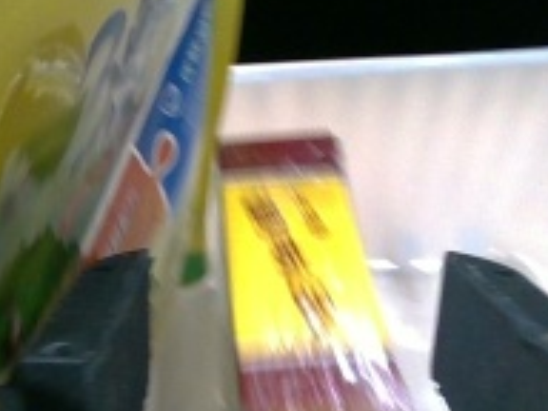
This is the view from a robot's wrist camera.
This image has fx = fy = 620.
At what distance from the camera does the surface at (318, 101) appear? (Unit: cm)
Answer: 20.2 cm
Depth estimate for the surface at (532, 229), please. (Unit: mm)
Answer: 244 mm
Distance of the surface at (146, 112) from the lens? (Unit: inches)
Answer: 4.5 in
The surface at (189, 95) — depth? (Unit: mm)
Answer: 135 mm
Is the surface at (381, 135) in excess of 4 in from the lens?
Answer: Yes
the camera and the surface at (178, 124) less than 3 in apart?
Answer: No
